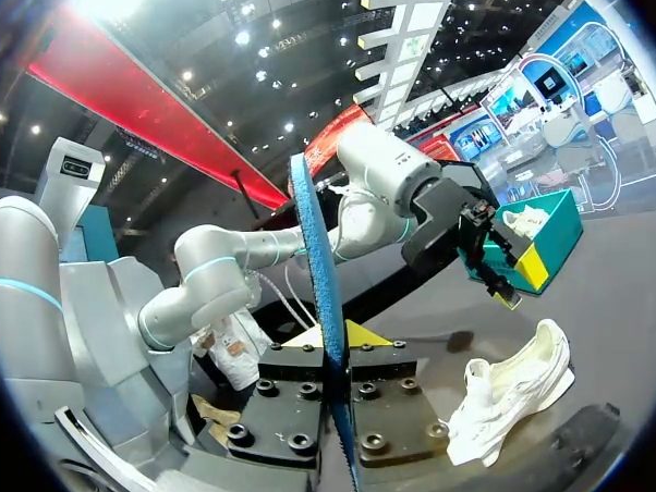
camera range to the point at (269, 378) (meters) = 0.08
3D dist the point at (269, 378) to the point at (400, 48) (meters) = 7.34
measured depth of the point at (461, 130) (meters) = 5.99
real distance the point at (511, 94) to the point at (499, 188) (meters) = 3.20
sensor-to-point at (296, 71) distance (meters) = 4.56
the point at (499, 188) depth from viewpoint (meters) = 4.66
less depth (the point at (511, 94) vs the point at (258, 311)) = point at (258, 311)
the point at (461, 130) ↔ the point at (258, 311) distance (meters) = 7.71
